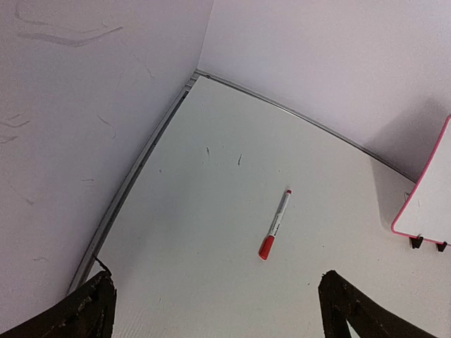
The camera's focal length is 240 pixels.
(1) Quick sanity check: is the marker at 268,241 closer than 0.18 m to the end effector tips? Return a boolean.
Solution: false
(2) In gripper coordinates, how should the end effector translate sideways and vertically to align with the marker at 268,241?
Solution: 0.082 m right, 0.195 m down
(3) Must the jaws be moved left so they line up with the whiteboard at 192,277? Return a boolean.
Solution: true
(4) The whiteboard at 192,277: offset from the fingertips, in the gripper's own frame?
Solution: 0.042 m left, 0.210 m down, 0.165 m forward
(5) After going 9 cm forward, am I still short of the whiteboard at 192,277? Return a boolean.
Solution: true
